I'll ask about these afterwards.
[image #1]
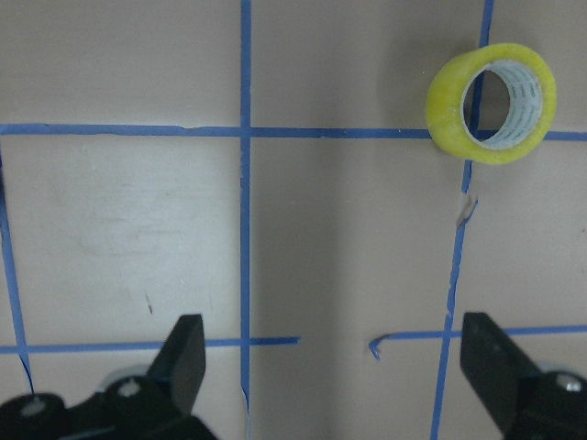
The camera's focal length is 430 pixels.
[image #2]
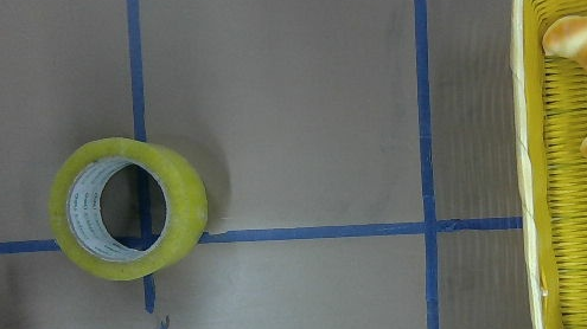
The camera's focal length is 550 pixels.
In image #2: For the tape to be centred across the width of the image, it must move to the right.
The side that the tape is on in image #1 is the right.
